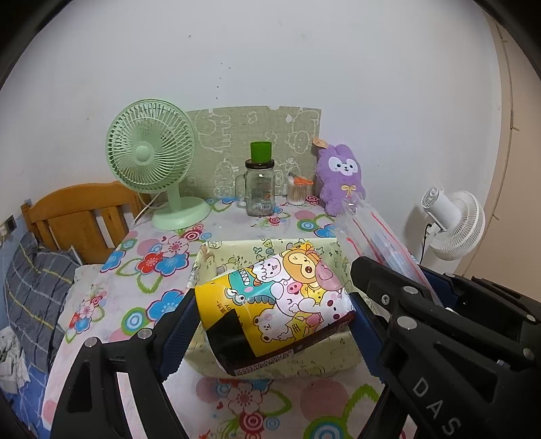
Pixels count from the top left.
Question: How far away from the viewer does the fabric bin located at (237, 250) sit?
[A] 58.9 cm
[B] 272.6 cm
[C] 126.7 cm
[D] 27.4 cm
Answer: [D] 27.4 cm

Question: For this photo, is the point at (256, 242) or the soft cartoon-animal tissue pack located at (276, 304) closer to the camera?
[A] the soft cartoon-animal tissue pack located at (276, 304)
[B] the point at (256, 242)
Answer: [A] the soft cartoon-animal tissue pack located at (276, 304)

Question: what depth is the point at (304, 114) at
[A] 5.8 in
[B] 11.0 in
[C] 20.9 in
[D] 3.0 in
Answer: [C] 20.9 in

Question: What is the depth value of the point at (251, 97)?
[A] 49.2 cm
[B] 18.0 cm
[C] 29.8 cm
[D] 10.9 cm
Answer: [A] 49.2 cm

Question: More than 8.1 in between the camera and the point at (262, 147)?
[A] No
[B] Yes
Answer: [B] Yes

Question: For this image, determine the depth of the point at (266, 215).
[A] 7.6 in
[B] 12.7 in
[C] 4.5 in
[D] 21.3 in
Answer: [D] 21.3 in

